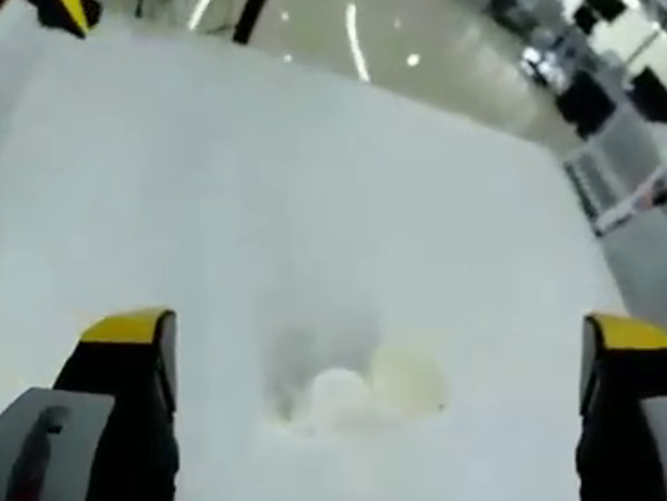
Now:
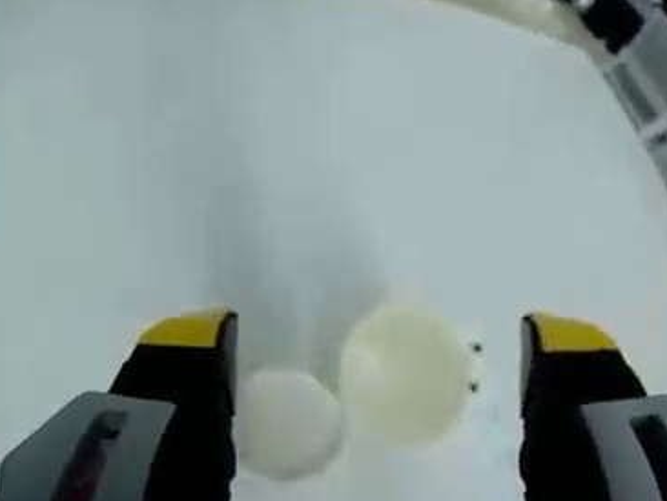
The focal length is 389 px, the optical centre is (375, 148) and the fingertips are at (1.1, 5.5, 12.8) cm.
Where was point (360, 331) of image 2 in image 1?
[358, 367]
